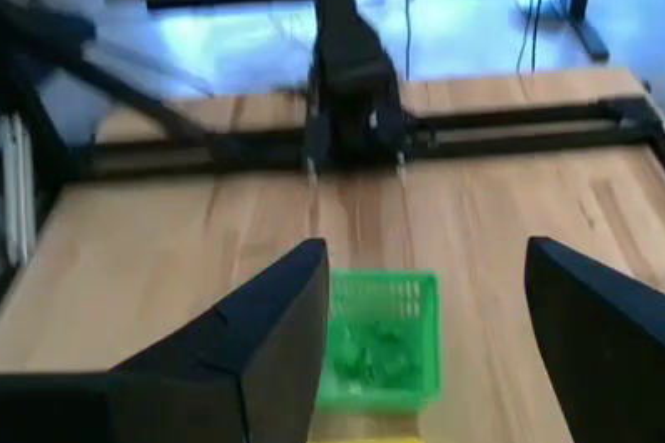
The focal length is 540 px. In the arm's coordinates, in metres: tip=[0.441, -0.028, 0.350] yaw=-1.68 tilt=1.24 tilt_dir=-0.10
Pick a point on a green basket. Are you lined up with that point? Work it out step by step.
Green basket: at (371, 351)
Going straight down, the gripper lands: below the picture
Error right in the picture ≈ -0.037 m
Error up in the picture ≈ 0.189 m
Picture right, in the arm's axes = (cos(yaw), sin(yaw)) = (cos(-1.68), sin(-1.68)) = (-0.109, -0.994)
Picture up, in the arm's axes = (-sin(yaw), cos(yaw)) = (0.994, -0.109)
Move = error right × picture right + error up × picture up = -0.037 × (-0.109, -0.994) + 0.189 × (0.994, -0.109) = (0.192, 0.016) m
Goal = tip + move = (0.441, -0.028) + (0.192, 0.016) = (0.633, -0.012) m
Distance to move = √(0.192² + 0.016²) = 0.193 m
Lined up (within 0.02 m)? 0.193 ≥ 0.02, so no
